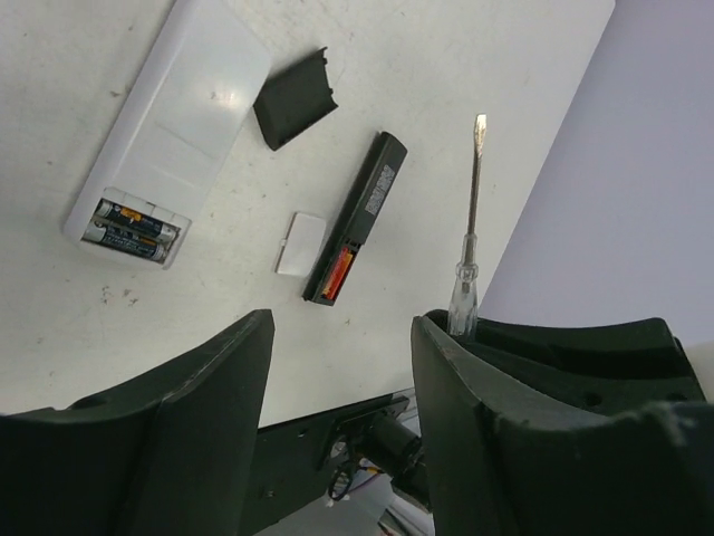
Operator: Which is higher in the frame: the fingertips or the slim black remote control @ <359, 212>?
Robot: In the frame, the slim black remote control @ <359, 212> appears higher than the fingertips.
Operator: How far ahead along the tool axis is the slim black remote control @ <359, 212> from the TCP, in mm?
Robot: 180mm along the approach axis.
